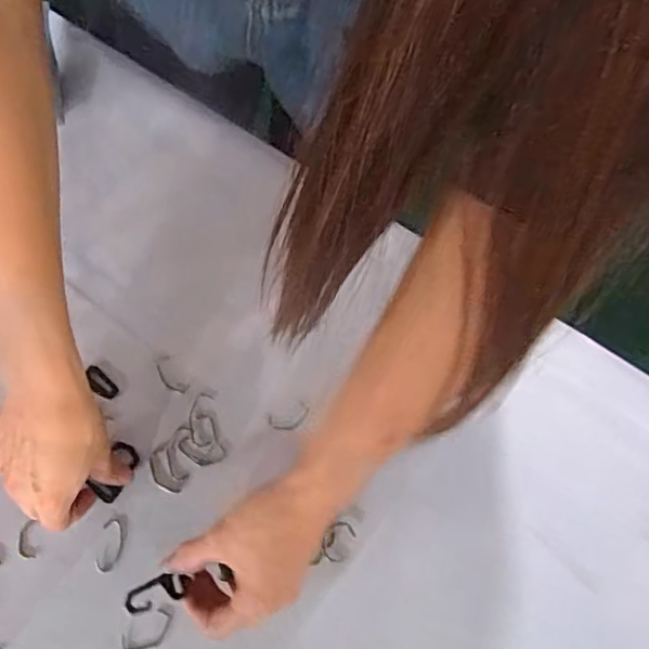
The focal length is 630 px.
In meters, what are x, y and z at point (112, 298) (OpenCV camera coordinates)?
(-0.165, -0.020, 0.475)

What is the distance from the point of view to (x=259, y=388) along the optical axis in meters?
0.469

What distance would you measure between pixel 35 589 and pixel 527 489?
1.186 feet

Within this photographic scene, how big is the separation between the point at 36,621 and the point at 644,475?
455 millimetres

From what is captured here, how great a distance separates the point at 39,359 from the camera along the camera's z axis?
323 millimetres

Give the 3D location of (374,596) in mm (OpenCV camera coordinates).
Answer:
(34, 192, 431)

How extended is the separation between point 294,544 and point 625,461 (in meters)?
0.289

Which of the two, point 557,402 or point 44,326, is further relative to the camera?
point 557,402

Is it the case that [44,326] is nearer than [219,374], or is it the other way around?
[44,326]

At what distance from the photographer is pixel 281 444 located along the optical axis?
0.458 m

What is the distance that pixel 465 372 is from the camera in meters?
0.322

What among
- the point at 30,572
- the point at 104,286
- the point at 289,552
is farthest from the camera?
the point at 104,286

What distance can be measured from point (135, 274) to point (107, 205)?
58 mm

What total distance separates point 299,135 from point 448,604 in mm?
382

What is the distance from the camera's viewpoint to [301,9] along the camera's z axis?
456 millimetres

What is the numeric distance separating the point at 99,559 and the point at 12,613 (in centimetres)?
6.9

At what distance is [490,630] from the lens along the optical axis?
43.7 centimetres

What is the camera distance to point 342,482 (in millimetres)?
340

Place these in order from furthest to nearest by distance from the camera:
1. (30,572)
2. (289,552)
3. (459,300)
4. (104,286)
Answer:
(104,286)
(30,572)
(289,552)
(459,300)

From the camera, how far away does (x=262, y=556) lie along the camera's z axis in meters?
0.348

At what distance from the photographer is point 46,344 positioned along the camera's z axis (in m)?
0.322

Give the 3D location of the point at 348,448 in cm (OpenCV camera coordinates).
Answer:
(1.1, 6.8, 34.0)

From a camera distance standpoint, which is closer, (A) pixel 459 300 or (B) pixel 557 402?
(A) pixel 459 300
